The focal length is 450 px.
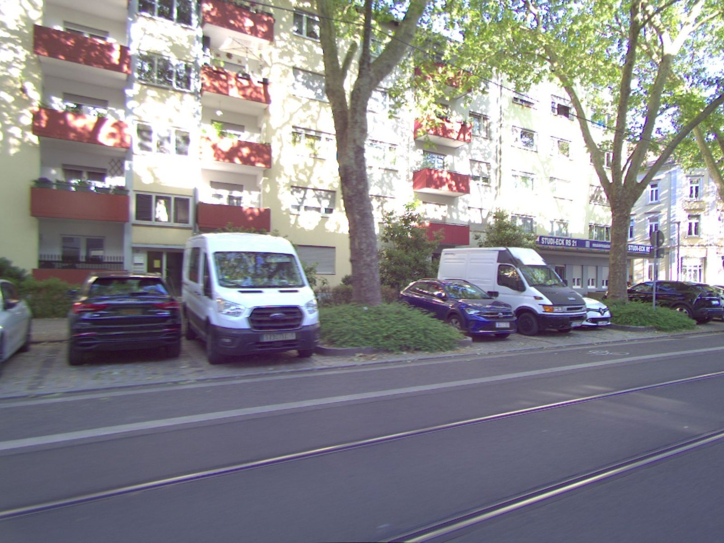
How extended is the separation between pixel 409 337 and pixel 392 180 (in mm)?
16032

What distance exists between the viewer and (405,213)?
2125 centimetres

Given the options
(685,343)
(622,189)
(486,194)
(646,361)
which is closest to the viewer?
(646,361)

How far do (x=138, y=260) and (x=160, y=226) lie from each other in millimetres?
1618

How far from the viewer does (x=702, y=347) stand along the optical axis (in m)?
10.1

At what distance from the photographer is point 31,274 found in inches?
654

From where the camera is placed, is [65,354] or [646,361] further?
[646,361]

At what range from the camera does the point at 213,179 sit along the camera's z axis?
2105cm

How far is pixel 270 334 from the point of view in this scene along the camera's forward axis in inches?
297

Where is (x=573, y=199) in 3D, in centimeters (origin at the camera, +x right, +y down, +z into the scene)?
(1534, -502, 3203)

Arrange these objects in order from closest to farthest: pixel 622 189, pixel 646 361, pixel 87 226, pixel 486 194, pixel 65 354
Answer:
1. pixel 65 354
2. pixel 646 361
3. pixel 622 189
4. pixel 87 226
5. pixel 486 194

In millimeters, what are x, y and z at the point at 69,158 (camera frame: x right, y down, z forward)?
(-11708, -4359, 18196)

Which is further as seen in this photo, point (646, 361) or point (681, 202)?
point (681, 202)

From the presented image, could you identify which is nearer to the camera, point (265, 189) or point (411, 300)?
point (411, 300)

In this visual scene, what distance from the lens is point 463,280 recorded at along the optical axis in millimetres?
12998

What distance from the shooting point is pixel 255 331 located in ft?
24.9

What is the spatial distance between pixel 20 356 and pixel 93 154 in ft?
42.8

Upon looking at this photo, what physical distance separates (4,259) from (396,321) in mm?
12763

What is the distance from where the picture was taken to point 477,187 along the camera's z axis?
27.4 m

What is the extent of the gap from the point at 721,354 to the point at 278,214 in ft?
56.3

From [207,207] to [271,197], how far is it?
3173 millimetres

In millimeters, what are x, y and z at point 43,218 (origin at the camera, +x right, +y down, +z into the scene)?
(-12491, -1995, 17792)

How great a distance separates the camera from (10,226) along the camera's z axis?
16326 mm
